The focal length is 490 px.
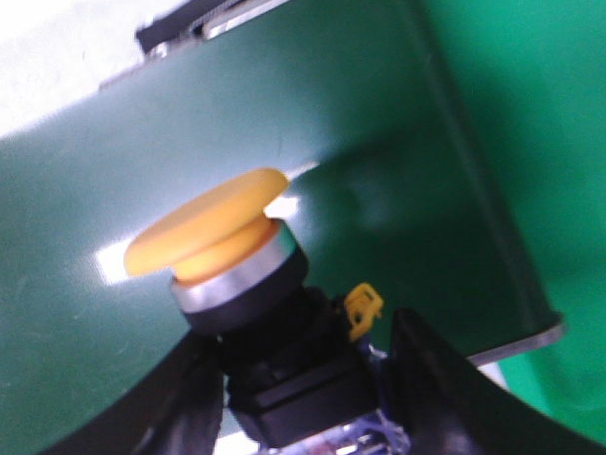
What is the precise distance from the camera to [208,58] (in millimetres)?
189

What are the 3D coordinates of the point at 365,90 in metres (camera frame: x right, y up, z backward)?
(0.023, 0.051, -0.183)

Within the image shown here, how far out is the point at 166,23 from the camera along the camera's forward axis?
0.686 ft

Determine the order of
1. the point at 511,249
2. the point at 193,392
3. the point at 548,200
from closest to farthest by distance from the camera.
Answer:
1. the point at 193,392
2. the point at 511,249
3. the point at 548,200

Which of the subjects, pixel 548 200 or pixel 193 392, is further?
pixel 548 200

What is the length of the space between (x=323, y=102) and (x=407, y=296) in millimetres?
81

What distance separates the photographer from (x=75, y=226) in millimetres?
204

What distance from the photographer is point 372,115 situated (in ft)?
0.603

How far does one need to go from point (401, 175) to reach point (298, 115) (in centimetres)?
4.5

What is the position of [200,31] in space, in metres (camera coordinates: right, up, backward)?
(-0.041, 0.079, -0.196)

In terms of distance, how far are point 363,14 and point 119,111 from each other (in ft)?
0.335

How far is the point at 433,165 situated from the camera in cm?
18.4

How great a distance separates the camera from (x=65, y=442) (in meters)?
0.068

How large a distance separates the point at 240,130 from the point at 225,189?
0.089m

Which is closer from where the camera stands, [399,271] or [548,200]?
[399,271]

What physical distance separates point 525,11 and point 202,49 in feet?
0.468

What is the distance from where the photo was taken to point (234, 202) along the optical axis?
0.311 ft

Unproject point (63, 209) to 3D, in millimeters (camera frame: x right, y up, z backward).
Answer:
(-100, 8, -204)

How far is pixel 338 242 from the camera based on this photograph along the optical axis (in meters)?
0.191

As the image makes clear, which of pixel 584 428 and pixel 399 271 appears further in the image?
pixel 584 428

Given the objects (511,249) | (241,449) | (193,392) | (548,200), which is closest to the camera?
(241,449)

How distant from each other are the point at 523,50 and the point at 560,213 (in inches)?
2.98

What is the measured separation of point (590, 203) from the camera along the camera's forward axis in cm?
22.5
